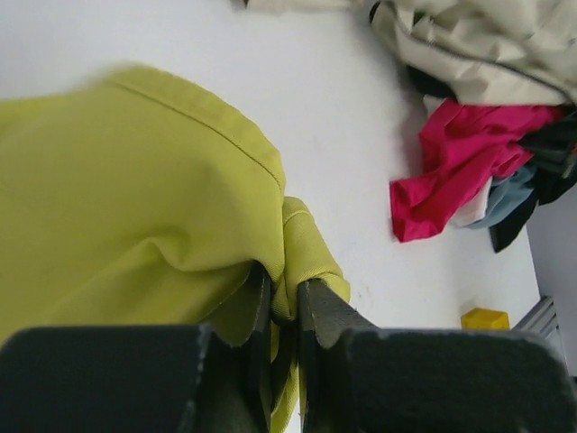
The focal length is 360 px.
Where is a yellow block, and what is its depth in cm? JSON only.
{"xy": [484, 317], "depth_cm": 58.9}
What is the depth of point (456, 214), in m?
0.563
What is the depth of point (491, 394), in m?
0.030
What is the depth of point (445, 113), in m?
0.500
